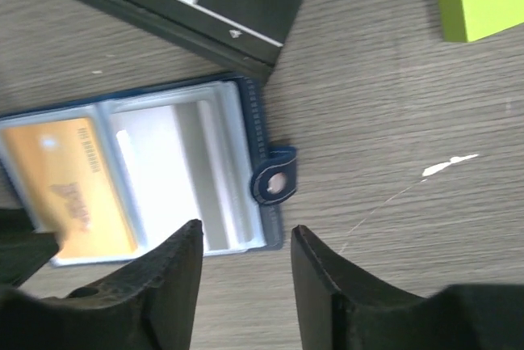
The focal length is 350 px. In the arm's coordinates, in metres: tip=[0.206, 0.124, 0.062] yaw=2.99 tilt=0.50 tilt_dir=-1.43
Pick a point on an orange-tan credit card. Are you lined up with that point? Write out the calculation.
Orange-tan credit card: pixel (57, 161)
Spot straight below the gripper: (254, 207)
Error right in the picture ≈ -0.111 m
Error up in the picture ≈ 0.014 m
Picture right, in the arm's axes = (cos(yaw), sin(yaw)) = (cos(2.99), sin(2.99)) = (-0.989, 0.151)
Picture up, in the arm's axes = (-sin(yaw), cos(yaw)) = (-0.151, -0.989)
Move = error right * picture right + error up * picture up = -0.111 * (-0.989, 0.151) + 0.014 * (-0.151, -0.989) = (0.108, -0.031) m
Goal = tip + move = (0.206, 0.124) + (0.108, -0.031) = (0.314, 0.093) m
Length of the move = sqrt(0.108^2 + (-0.031)^2) = 0.112 m
Lined up (within 0.02 m)? 0.112 >= 0.02, so no
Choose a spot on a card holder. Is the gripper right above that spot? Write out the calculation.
Card holder: pixel (133, 161)
Spot straight below the gripper: (254, 207)
Error right in the picture ≈ -0.069 m
Error up in the picture ≈ 0.015 m
Picture right, in the arm's axes = (cos(yaw), sin(yaw)) = (cos(2.99), sin(2.99)) = (-0.989, 0.151)
Picture up, in the arm's axes = (-sin(yaw), cos(yaw)) = (-0.151, -0.989)
Move = error right * picture right + error up * picture up = -0.069 * (-0.989, 0.151) + 0.015 * (-0.151, -0.989) = (0.066, -0.025) m
Goal = tip + move = (0.206, 0.124) + (0.066, -0.025) = (0.272, 0.099) m
Length of the move = sqrt(0.066^2 + (-0.025)^2) = 0.071 m
Lined up (within 0.02 m)? 0.071 >= 0.02, so no
